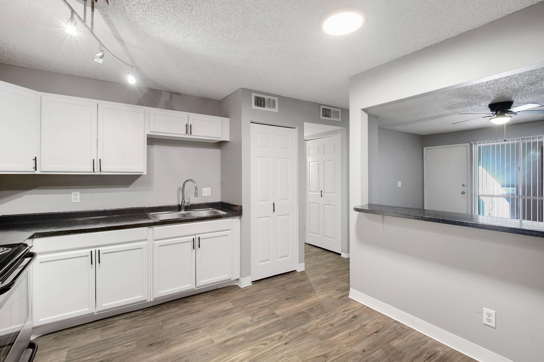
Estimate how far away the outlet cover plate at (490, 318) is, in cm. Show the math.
Edges: (483, 307), (495, 327)
Physical size: about 16.7 cm
Apparent size = sqrt((495 - 483)^2 + (327 - 307)^2) = 23 px
Focal length: about 250 px
Depth = focal length * physical size / apparent size = 250 * 16.7 / 23 = 181.5 cm
